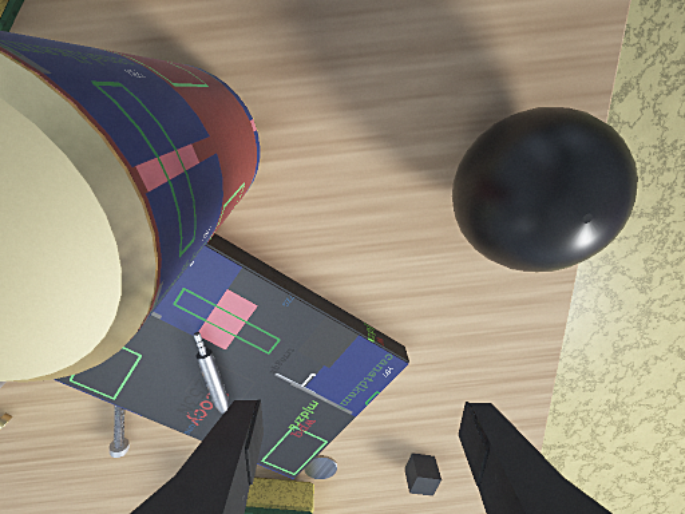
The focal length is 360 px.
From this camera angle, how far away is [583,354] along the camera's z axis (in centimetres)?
127.8

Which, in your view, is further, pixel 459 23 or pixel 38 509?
pixel 38 509

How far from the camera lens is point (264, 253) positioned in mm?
194

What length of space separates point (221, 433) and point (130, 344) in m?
0.13

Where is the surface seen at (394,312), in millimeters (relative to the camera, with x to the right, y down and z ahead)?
(31, 33, 214)

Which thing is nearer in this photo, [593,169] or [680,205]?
[593,169]

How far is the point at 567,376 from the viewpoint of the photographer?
1.32 m

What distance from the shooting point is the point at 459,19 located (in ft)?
0.50

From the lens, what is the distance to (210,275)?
0.18m

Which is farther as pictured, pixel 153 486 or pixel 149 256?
pixel 153 486

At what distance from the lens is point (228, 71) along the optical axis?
0.16m

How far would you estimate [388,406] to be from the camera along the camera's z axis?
24.5 cm

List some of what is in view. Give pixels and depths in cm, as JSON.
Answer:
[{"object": "book", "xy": [253, 356], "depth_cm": 20.4}, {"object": "bolt", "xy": [119, 434], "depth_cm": 23.5}, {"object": "coin", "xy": [321, 467], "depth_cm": 26.6}, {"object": "can", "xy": [105, 194], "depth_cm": 5.7}, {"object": "ball", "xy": [545, 189], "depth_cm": 12.1}, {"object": "block", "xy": [422, 474], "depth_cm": 25.2}]

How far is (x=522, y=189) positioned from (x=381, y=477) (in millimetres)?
248

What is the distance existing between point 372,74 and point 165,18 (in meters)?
0.09

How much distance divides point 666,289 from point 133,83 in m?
1.57

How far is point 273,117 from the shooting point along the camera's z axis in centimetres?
16.6

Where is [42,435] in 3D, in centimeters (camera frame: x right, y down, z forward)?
(-20.4, 12.1, 24.4)
